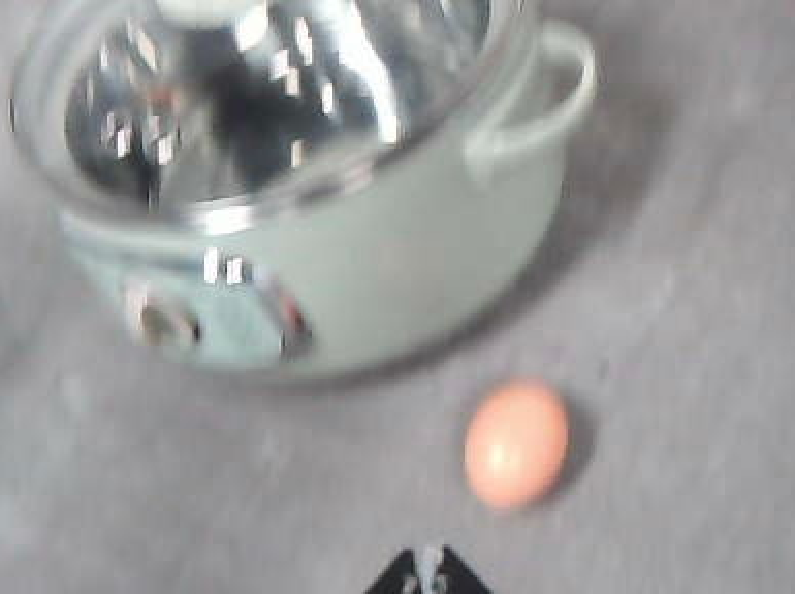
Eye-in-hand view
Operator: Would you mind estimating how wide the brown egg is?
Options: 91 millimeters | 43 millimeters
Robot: 43 millimeters
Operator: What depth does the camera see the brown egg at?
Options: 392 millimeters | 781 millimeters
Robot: 392 millimeters
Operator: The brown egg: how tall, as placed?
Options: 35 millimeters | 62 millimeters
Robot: 35 millimeters
